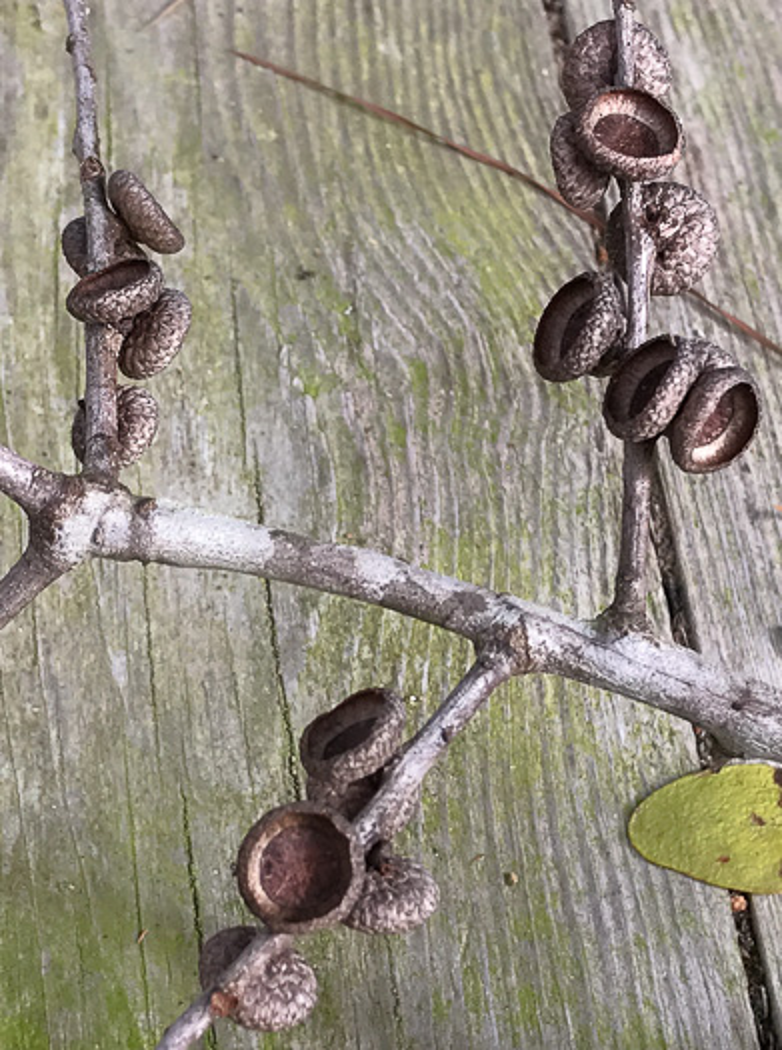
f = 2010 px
The span of the empty acorn cup at (301, 869) from edge to edge is 1.4 cm.
